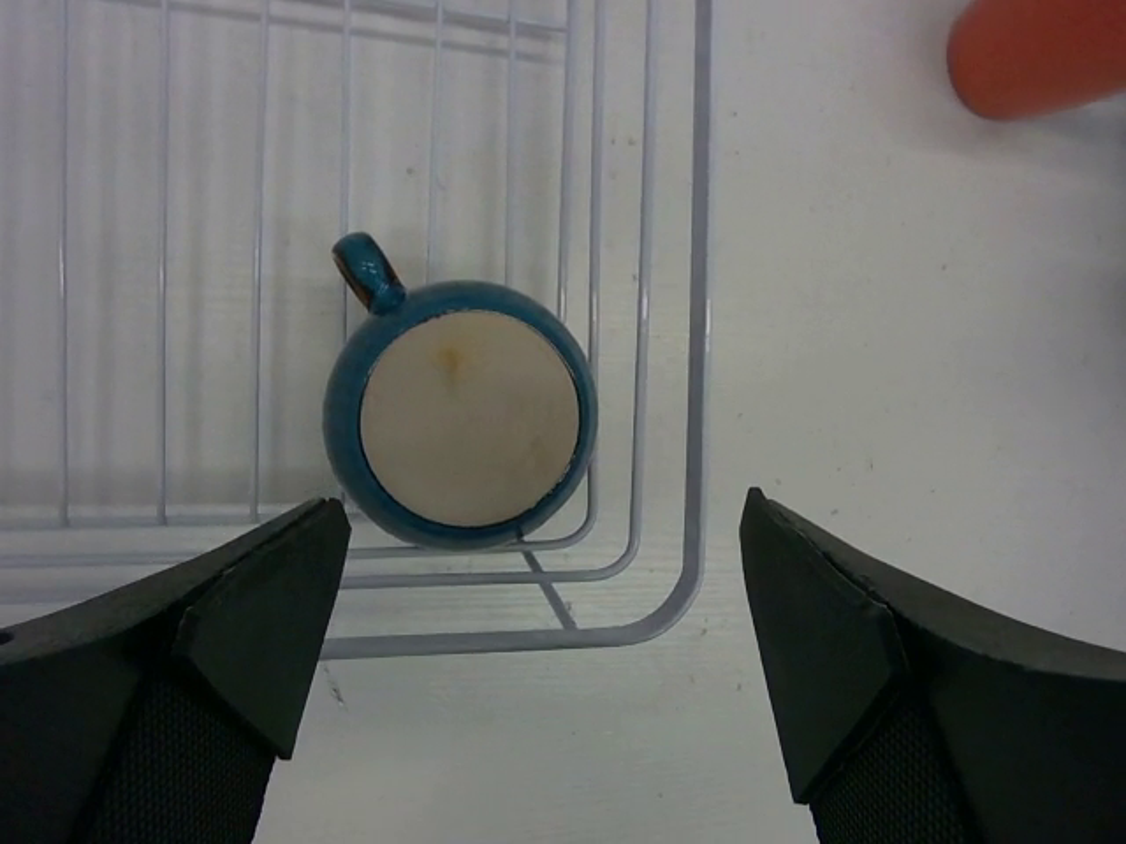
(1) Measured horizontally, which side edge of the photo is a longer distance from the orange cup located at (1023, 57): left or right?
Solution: Left
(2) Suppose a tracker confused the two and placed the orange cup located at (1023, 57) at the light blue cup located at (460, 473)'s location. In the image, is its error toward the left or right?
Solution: Left
